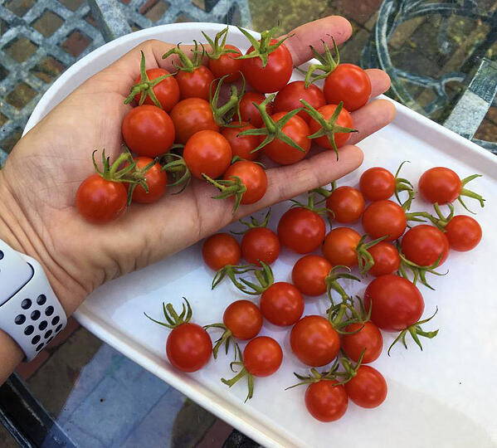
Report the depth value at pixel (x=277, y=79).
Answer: 37.5 centimeters.
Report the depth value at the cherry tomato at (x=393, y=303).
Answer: 36.7 centimeters.
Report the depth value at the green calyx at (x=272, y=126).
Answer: 35.2 centimeters.
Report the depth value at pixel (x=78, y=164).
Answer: 36.7 centimeters.
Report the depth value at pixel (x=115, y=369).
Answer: 45.4 centimeters.
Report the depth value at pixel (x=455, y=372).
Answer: 38.3 centimeters.
